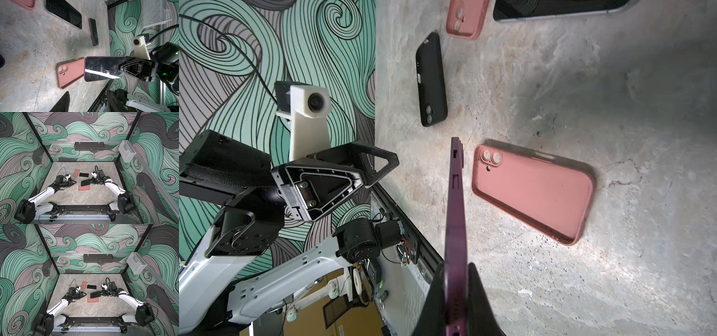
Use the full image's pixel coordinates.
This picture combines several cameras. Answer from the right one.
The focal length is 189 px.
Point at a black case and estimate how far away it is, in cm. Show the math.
Pixel: (431, 80)
Edges: (426, 37), (434, 123)
Size in the image = √((434 − 426)² + (123 − 37)²) = 86 px
True size ≈ 15.6 cm
Depth = focal length × true size / size in the image = 189 × 15.6 / 86 = 34.3 cm
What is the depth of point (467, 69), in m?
0.290
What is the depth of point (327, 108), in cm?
23.4
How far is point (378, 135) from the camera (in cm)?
62.9
